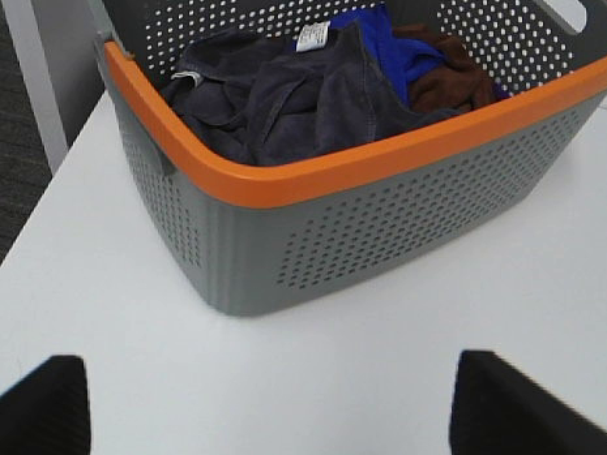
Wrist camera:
1 m — is pixel <261, 25> closer than that to the camera?
yes
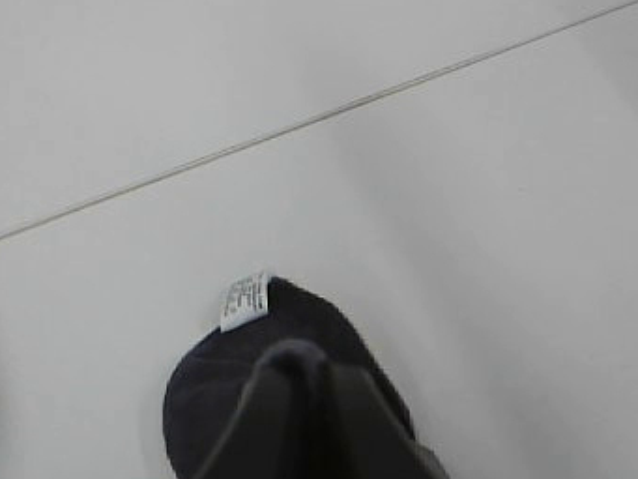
0.3 m — is pixel <614, 60> closer than that to the camera?
no
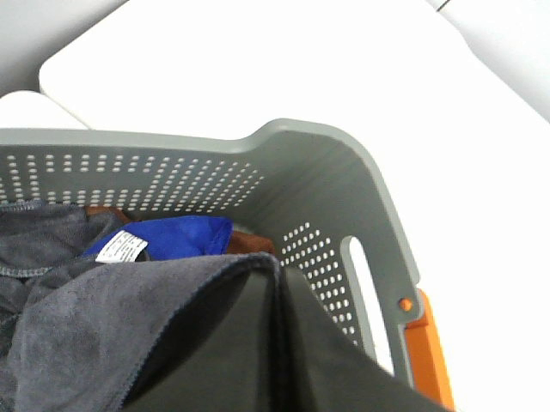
0.75 m — is pixel <40, 37> closer than that to the camera?
yes
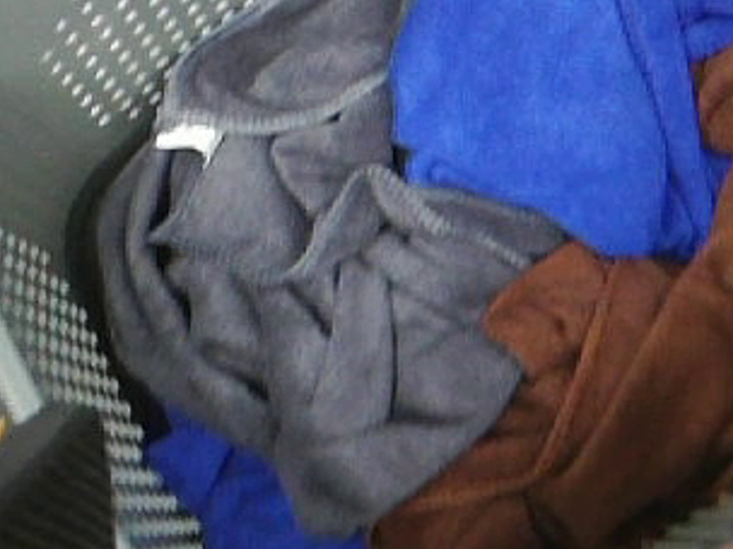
0.2 m — is pixel <717, 530> closer than that to the camera?
no
